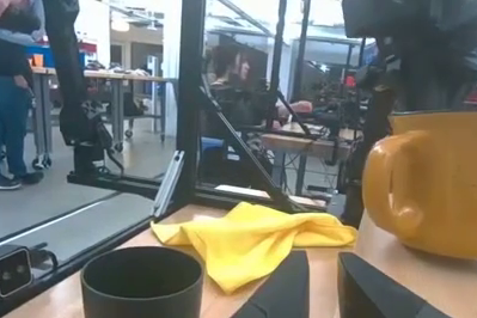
Forward distance along the tool axis, fingertips to the black cup? Tell me briefly. It's 15.3 centimeters.
How far must I translate sideways so my jaws align with the black cup? Tell me briefly. Roughly 10.9 centimeters to the left for the black cup.
Q: Based on the wrist camera image, which vertical direction must the end effector shift to point directly at the black cup? Tell me briefly. Move down in the image.
